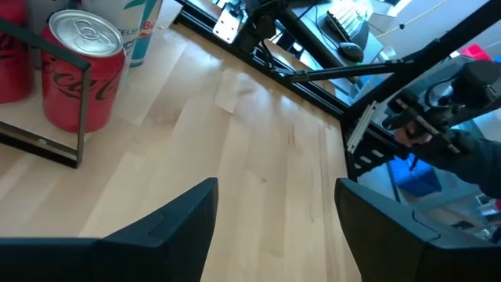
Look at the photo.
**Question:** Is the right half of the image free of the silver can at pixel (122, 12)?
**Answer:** Yes.

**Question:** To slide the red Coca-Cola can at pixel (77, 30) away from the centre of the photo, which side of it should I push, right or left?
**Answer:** Right.

